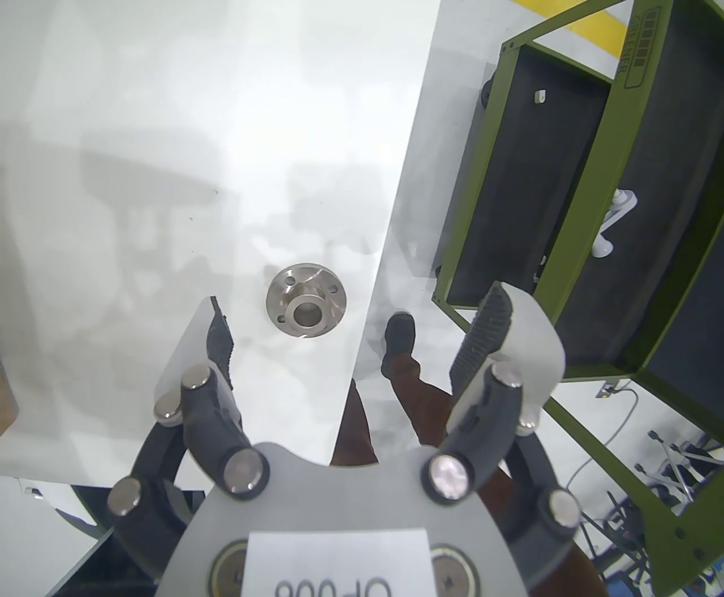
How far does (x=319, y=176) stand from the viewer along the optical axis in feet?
0.536

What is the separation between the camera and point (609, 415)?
1.390 meters

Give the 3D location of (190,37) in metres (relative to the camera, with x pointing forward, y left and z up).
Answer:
(0.127, 0.079, 0.127)

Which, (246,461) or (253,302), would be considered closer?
(246,461)

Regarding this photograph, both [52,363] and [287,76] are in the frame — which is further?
[52,363]

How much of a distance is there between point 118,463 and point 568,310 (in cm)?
68.6

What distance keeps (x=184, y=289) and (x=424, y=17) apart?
0.216 m

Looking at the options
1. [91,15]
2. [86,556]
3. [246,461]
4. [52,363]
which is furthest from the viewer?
[86,556]

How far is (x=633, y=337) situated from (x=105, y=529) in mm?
1342

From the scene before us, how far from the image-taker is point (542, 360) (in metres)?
0.084

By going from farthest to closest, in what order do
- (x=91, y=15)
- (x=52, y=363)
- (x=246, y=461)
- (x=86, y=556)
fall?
1. (x=86, y=556)
2. (x=52, y=363)
3. (x=91, y=15)
4. (x=246, y=461)

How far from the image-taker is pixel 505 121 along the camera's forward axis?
2.044 feet

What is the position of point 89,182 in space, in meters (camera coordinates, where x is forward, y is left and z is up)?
(0.145, 0.145, 0.059)

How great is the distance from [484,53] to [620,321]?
0.739 meters

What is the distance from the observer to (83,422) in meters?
0.209

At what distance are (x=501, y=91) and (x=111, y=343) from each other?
32.52 inches

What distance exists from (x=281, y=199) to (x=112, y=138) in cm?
9.4

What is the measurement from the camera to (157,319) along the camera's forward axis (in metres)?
0.183

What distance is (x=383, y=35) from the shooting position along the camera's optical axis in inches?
5.49

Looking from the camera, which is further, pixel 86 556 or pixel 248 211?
pixel 86 556

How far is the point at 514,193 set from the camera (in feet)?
2.283

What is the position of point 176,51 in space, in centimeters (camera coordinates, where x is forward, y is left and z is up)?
(12.8, 8.7, 12.0)

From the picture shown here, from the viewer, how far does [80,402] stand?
201 mm
